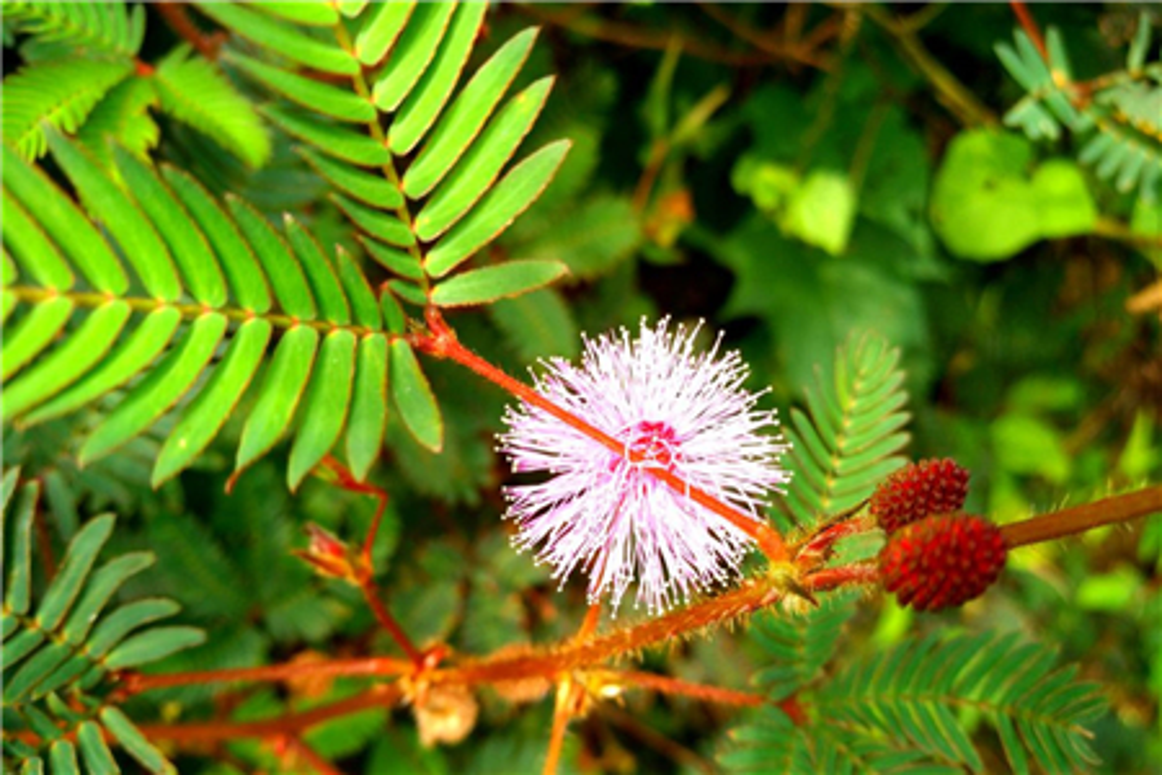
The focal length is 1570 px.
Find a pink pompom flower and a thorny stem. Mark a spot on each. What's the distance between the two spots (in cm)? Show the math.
Pink pompom flower: at (623, 486), depth ≈ 11.7 cm
Thorny stem: at (522, 391), depth ≈ 10.6 cm
Difference in the image plane ≈ 1.0 cm
Depth difference = 11.7 - 10.6 = 1.1 cm
Distance = √(difference in the image plane² + depth difference²) = √(1.0² + 1.1²) = 1.5 cm
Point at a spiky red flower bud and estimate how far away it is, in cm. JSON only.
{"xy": [943, 561], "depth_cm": 9.3}
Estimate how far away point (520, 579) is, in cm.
17.2
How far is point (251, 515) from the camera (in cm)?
16.3
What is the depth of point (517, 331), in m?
0.167
